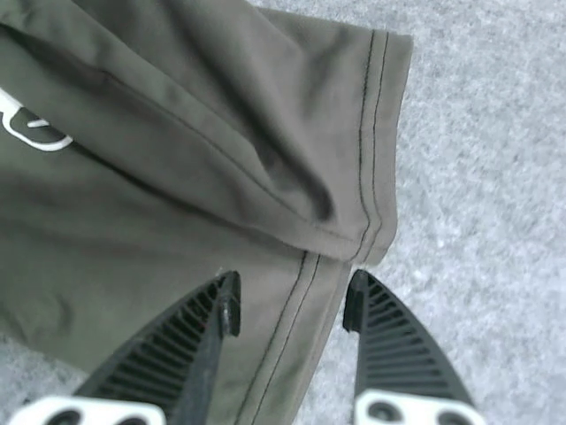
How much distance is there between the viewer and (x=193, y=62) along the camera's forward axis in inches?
7.07

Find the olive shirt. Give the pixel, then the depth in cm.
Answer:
(178, 159), 17.3 cm

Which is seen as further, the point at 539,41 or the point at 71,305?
the point at 539,41

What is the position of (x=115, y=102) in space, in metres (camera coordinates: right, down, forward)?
(-0.069, -0.045, 0.173)

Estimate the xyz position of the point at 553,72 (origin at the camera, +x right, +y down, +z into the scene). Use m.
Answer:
(0.137, -0.067, 0.198)

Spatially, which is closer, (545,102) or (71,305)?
(71,305)

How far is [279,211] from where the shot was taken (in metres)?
0.170

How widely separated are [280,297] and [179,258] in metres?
0.046

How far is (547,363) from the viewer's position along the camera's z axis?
17.9 centimetres

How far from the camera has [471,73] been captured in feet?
0.648

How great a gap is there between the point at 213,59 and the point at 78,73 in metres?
0.057

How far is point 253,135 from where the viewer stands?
0.587 feet

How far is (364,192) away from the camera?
0.585ft

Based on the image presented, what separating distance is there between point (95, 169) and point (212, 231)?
0.058 metres

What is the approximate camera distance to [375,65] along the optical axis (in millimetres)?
190

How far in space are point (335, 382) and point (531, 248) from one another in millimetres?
109

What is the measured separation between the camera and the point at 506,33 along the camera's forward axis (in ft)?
0.658
